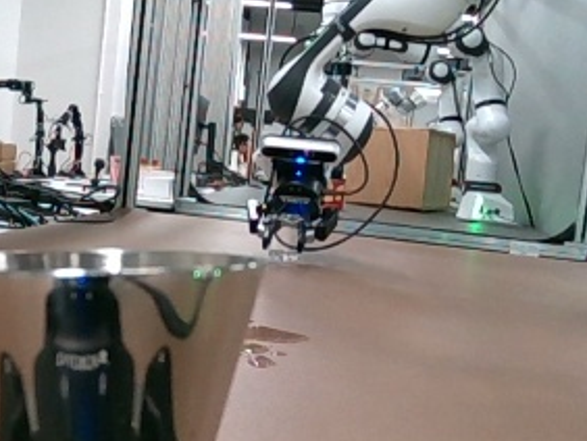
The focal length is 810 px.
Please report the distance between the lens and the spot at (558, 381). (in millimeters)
The depth is 667 millimeters.

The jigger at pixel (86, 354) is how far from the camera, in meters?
0.09 meters or so.

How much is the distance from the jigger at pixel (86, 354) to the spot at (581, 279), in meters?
1.43 meters or so.

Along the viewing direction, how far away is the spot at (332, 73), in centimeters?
Around 133 centimeters.

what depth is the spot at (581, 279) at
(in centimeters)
Its depth is about 143 centimeters.

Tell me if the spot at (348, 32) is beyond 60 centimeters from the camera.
yes

